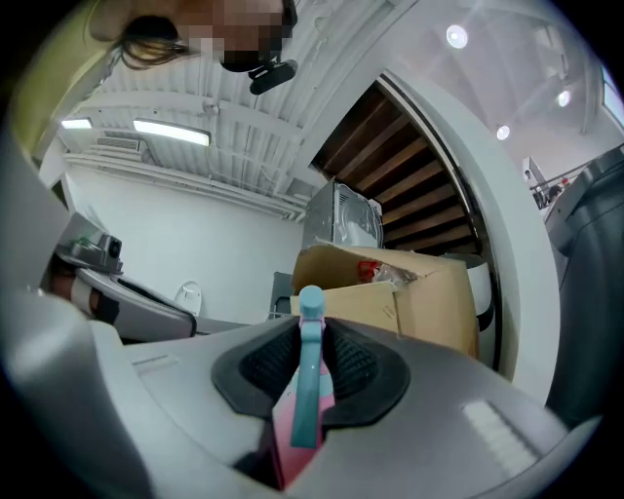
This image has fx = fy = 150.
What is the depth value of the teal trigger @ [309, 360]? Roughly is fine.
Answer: Approximately 0.08 m
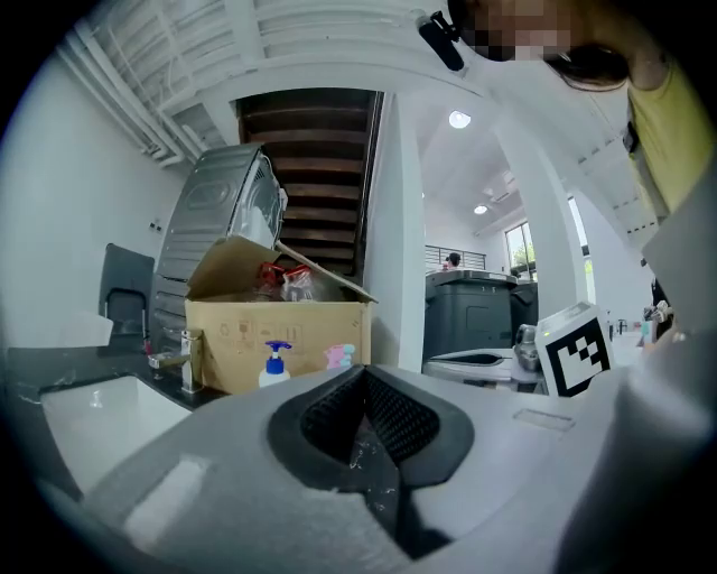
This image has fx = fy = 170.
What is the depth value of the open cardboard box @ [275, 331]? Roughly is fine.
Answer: Approximately 0.34 m
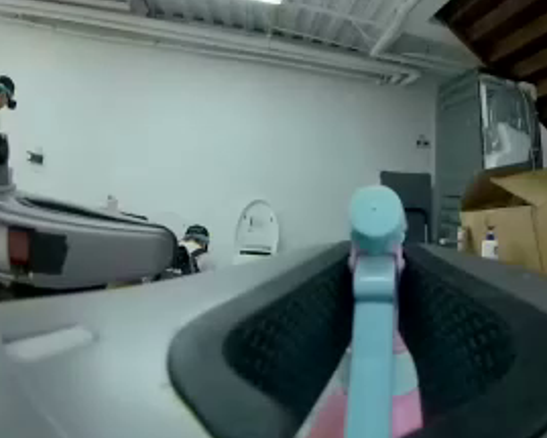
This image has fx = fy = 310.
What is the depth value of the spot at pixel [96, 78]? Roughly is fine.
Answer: Approximately 3.06 m
